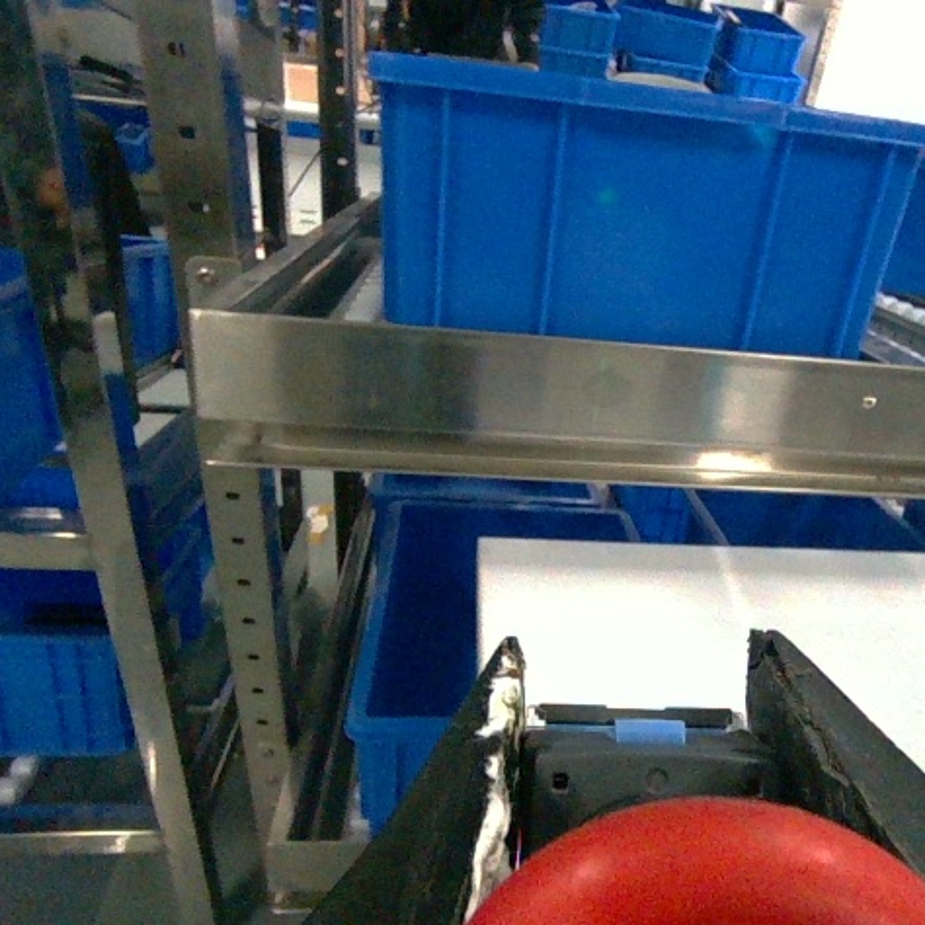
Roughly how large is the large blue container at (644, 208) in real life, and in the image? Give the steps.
Actual span ≈ 31.6 cm
Edge pixels: (386, 187), (893, 230)
Span in the image = sqrt((893 - 386)^2 + (230 - 187)^2) = 509 px
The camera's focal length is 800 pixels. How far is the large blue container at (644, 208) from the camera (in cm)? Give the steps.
Depth = focal length * actual span / span in the image = 800 * 31.6 / 509 = 49.7 cm
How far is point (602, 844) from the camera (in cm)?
6.3
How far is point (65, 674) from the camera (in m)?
0.867
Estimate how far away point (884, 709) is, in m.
0.514
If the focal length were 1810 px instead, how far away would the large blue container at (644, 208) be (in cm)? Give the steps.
Depth = focal length * actual span / span in the image = 1810 * 31.6 / 509 = 112.4 cm
